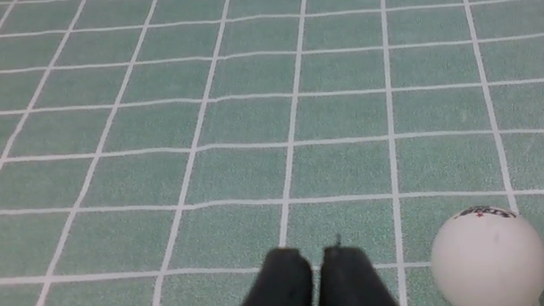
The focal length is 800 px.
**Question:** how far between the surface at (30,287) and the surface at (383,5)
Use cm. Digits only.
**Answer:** 24.5

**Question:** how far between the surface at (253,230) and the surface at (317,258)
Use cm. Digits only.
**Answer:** 21.9

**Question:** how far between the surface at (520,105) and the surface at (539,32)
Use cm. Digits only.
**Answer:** 6.5

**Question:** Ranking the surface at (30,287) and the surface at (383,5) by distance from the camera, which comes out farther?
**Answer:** surface at (383,5)

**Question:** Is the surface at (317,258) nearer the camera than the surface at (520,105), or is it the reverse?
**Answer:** surface at (317,258)

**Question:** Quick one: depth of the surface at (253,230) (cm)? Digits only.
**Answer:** 32.8

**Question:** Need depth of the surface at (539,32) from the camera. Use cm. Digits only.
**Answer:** 41.6

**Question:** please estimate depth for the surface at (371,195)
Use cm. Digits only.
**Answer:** 33.7

